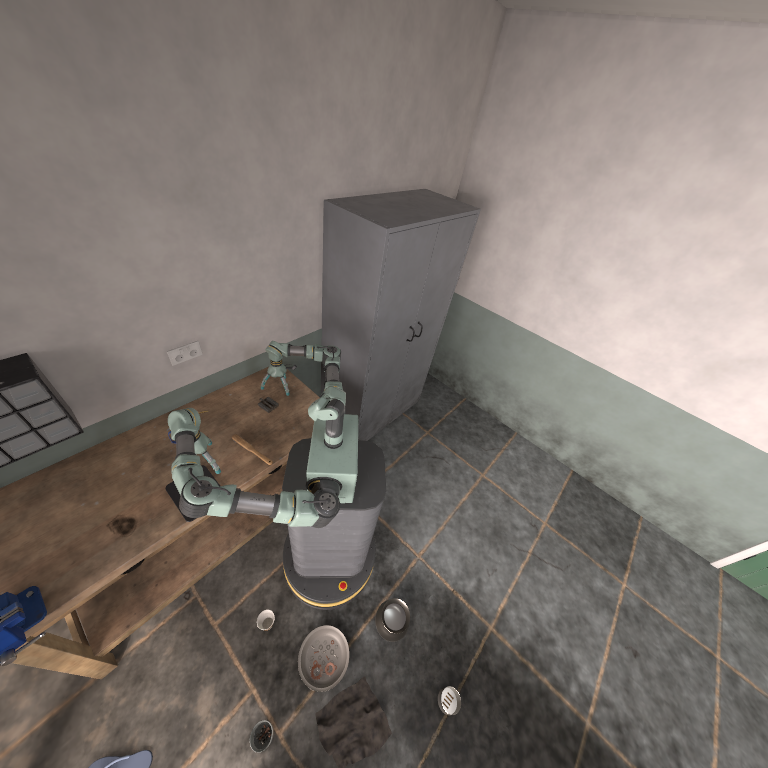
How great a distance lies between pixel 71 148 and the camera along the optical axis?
93.4 centimetres

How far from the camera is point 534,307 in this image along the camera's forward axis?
2.489 m

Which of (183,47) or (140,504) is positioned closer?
(183,47)

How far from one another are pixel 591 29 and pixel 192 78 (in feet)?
6.652

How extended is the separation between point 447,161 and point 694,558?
3500 mm

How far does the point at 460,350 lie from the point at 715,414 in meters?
1.840

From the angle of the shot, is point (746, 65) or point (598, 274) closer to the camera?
point (746, 65)

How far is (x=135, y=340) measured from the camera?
1.352m

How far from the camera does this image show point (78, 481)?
1343 millimetres

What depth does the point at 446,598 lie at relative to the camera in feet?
6.579

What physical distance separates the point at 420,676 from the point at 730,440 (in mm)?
2385

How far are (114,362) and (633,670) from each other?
3.214 metres

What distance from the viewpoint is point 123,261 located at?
1172 millimetres

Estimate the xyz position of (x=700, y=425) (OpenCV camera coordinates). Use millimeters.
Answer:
(2100, 275, 2105)

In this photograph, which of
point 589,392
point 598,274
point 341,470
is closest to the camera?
point 341,470

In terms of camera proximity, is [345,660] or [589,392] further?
[589,392]

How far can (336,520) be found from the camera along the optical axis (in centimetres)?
126.8

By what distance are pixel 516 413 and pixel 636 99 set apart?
2.242 m

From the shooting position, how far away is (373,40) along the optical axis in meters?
1.397

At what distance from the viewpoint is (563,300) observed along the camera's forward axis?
7.641 feet

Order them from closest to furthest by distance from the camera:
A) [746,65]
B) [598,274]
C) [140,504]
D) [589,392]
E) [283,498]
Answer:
[283,498]
[140,504]
[746,65]
[598,274]
[589,392]

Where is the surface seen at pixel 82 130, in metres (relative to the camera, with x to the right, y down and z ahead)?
(-0.884, -0.743, 0.930)

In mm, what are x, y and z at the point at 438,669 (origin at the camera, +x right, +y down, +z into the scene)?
(301, 1577, 1752)
